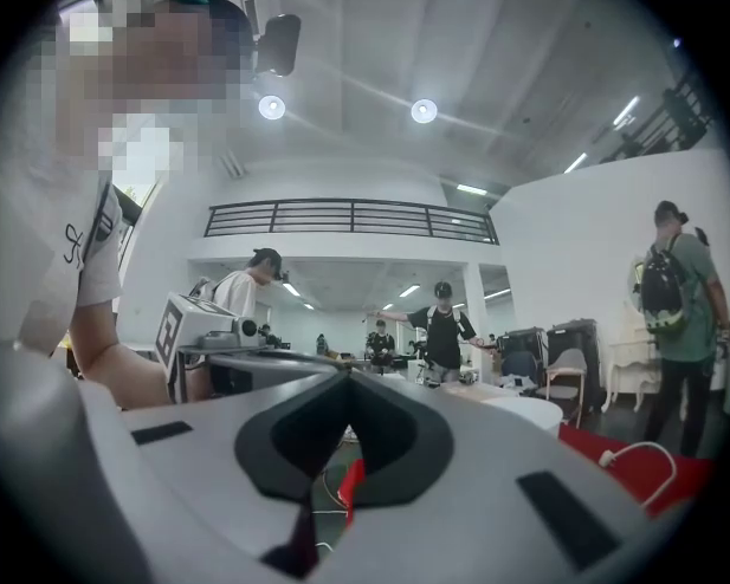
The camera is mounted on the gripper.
Prompt: If you measured from the camera, would the surface at column 479, row 175 or the surface at column 272, row 211 be closer?
Response: That's the surface at column 272, row 211.

Prompt: What's farther from the viewpoint: the surface at column 200, row 229 or the surface at column 493, row 316?
Response: The surface at column 493, row 316 is the more distant one.

Prompt: How far does the camera sit from the surface at column 212, row 192 in cm?
Response: The camera is 274 centimetres from the surface at column 212, row 192.

Prompt: the camera and the surface at column 420, row 221 less than 200 centimetres apart?
Response: Nope.

Prompt: Compute the norm of the vector from the surface at column 272, row 211 to the surface at column 479, row 175. [cm]
Response: It comes to 482 centimetres.

Prompt: How far does the camera sit from the surface at column 213, row 169 in cm?
Response: I'd estimate 258 centimetres.

